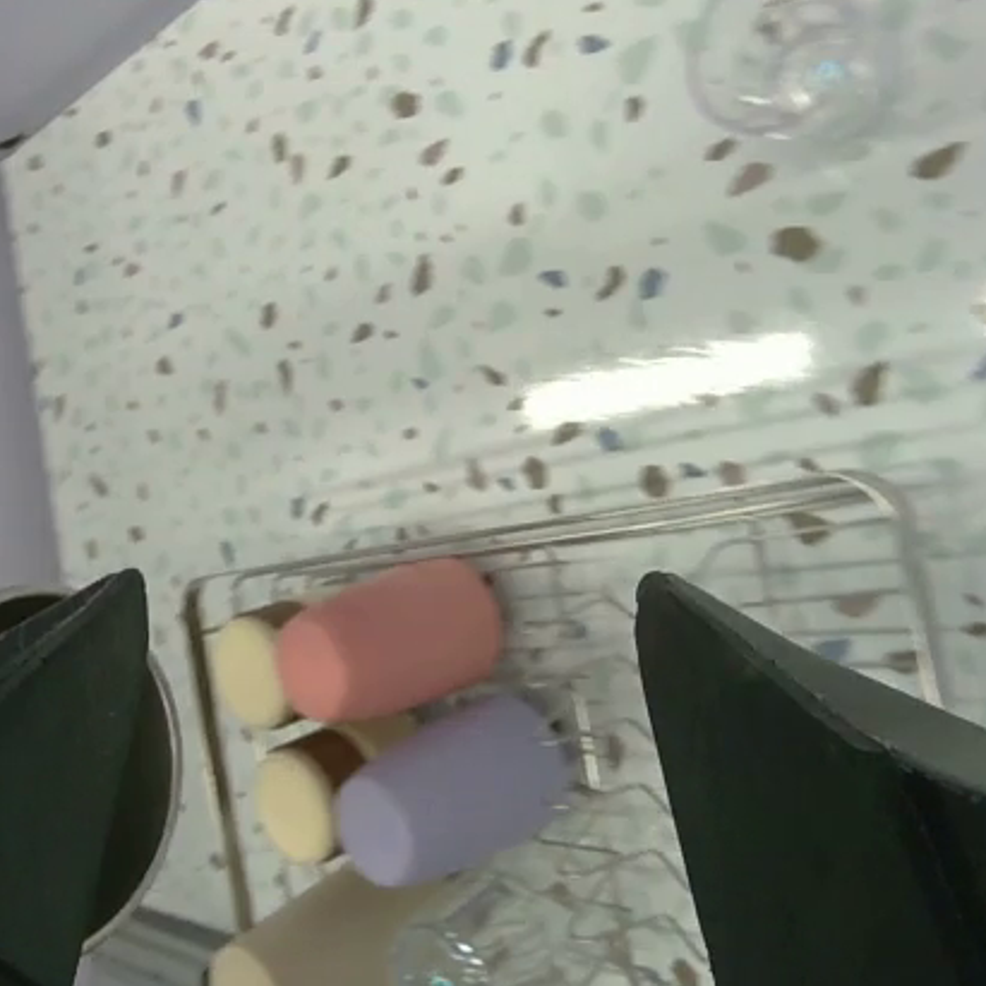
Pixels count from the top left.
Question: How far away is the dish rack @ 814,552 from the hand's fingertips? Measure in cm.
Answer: approx 33.6 cm

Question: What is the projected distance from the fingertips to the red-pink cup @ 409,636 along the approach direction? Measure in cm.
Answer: 15.9 cm in the pointing direction.

